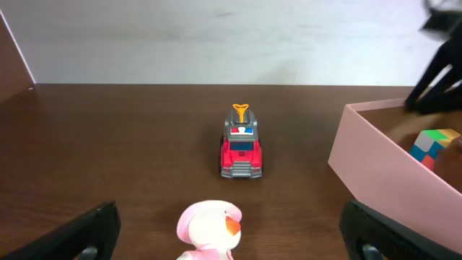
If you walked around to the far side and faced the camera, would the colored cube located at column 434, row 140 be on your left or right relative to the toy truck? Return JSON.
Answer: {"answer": "left"}
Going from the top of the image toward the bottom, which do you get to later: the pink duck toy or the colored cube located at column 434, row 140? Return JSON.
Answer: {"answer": "the pink duck toy"}
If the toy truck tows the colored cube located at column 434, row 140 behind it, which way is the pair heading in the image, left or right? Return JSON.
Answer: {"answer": "left"}
